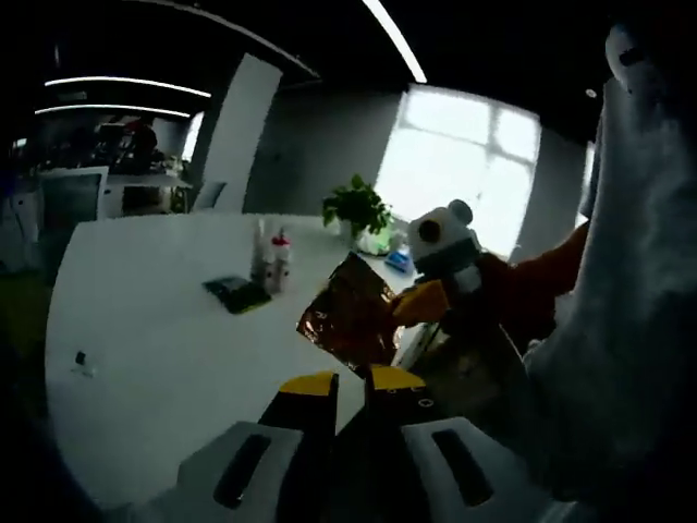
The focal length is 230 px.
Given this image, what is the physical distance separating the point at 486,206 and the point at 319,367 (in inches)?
96.14

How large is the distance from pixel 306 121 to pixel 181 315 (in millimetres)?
3500

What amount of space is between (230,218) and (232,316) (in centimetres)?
85.7

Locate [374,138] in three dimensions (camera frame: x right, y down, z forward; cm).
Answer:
(26.8, -153.1, 260.6)

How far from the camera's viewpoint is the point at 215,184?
1579 mm

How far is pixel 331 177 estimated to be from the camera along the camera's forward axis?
9.609 feet

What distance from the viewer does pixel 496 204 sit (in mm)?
2083

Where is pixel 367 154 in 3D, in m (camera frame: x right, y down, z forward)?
(0.186, -1.336, 2.672)

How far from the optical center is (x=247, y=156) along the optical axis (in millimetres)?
2680

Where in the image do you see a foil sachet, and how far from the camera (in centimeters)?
(351, 312), 13.1 centimeters

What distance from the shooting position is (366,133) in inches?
104.08

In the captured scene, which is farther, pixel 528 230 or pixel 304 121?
pixel 304 121

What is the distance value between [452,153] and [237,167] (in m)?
2.68

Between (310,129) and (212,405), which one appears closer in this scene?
(212,405)

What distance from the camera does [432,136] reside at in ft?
7.58

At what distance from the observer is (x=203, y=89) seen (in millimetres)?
2967

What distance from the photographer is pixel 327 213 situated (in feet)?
4.36

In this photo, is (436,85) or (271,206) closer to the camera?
(436,85)
